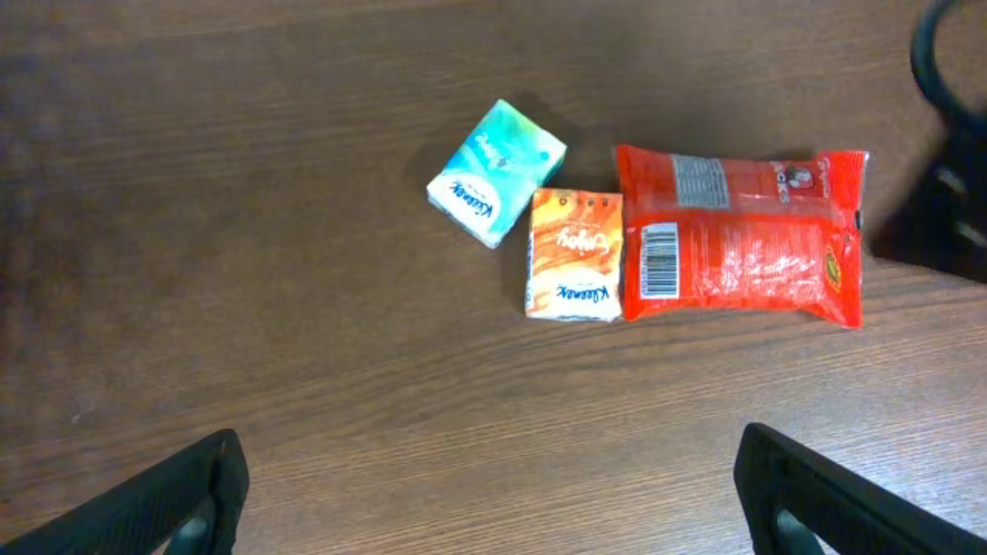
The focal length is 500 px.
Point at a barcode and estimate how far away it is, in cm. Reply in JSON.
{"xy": [659, 233], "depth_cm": 29.1}
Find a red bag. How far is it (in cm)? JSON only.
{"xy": [742, 225], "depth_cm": 29.2}
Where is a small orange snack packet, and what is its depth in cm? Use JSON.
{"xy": [577, 218], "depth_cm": 29.2}
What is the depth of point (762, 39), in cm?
36.7
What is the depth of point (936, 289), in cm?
33.3
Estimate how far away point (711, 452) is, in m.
0.30
